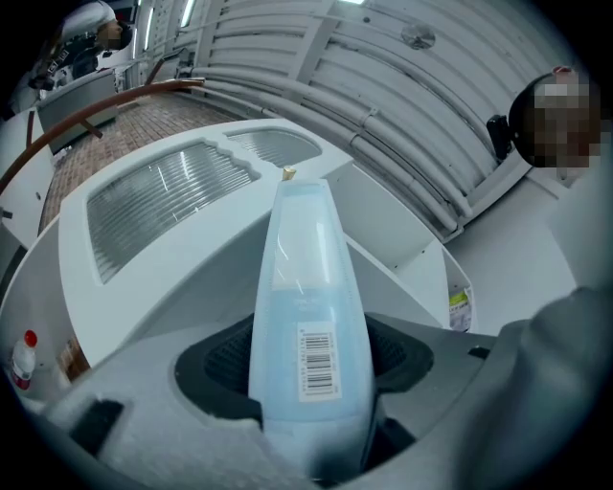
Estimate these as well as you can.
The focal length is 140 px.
depth to the surface at x=373, y=231 ... 512 mm
the surface at x=201, y=227 to the surface at x=301, y=314 depth separation ... 59 mm
depth margin the surface at x=257, y=138 over the surface at x=205, y=278 ... 159 mm
Euclidean the surface at x=301, y=314–the surface at x=287, y=179 ... 192 mm
the surface at x=313, y=246 depth ... 94 mm
